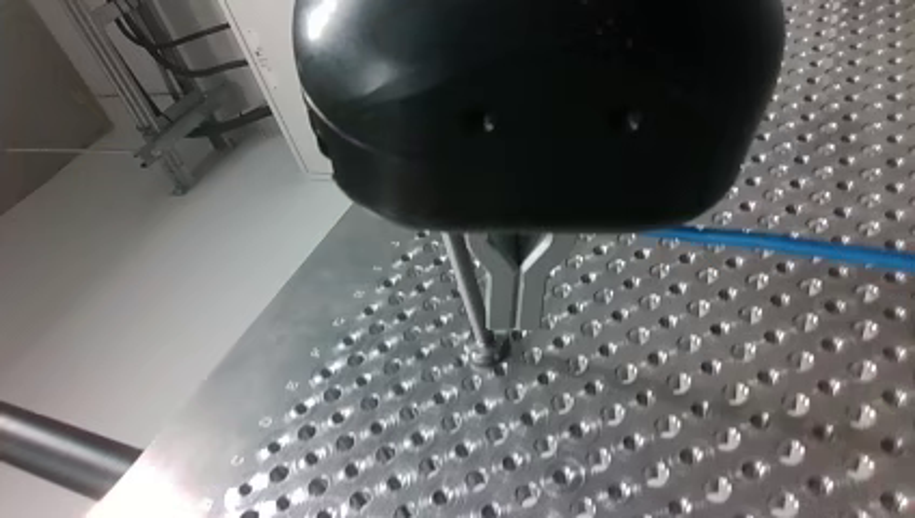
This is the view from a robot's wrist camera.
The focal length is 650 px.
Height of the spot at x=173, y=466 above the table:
0 mm
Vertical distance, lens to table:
213 mm
